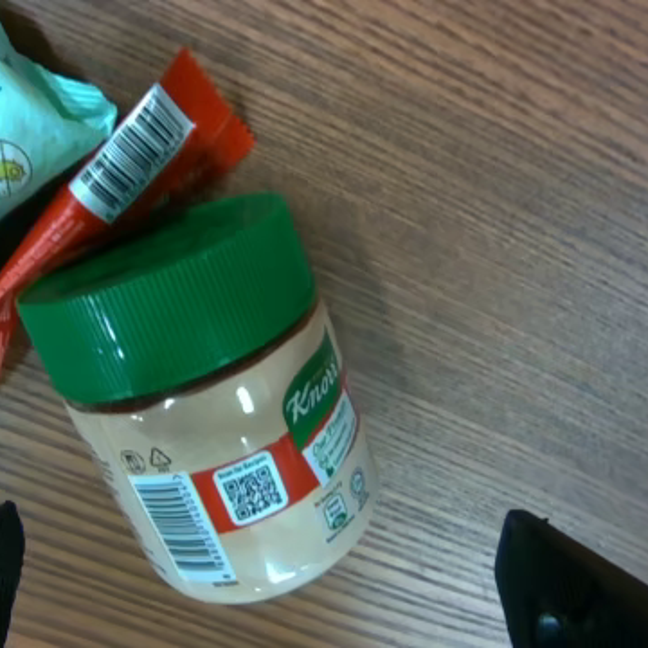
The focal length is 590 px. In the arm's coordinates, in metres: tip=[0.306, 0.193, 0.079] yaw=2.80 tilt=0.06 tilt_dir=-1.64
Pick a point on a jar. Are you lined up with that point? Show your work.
Jar: pixel (179, 326)
Going straight down, the gripper lands at: (260, 450)
Offset right in the image ≈ -0.015 m
Offset up in the image ≈ 0.025 m
Image right, in the arm's axes = (cos(yaw), sin(yaw)) = (cos(2.80), sin(2.80)) = (-0.942, 0.335)
Image up, in the arm's axes = (-sin(yaw), cos(yaw)) = (-0.335, -0.942)
Move = offset right × image right + offset up × image up = -0.015 × (-0.942, 0.335) + 0.025 × (-0.335, -0.942) = (0.006, -0.029) m
Goal = tip + move = (0.306, 0.193) + (0.006, -0.029) = (0.312, 0.164) m
Length of the move = √(0.006² + (-0.029)²) = 0.030 m
Lined up (within 0.02 m)? 0.030 ≥ 0.02, so no
